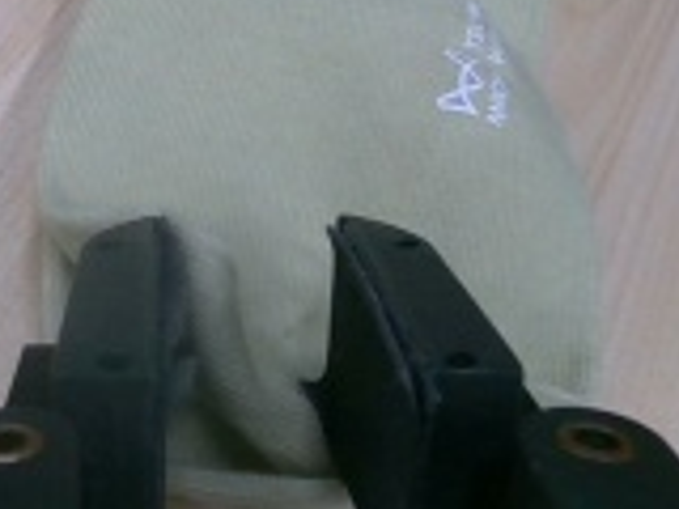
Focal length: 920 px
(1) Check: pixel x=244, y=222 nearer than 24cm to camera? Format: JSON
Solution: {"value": true}
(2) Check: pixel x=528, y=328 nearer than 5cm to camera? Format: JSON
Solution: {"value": false}
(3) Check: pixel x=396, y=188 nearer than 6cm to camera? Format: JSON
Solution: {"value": false}
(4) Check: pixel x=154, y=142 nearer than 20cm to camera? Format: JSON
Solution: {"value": true}
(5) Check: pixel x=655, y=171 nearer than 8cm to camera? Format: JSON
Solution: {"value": false}
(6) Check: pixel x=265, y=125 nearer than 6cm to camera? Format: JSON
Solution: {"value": false}
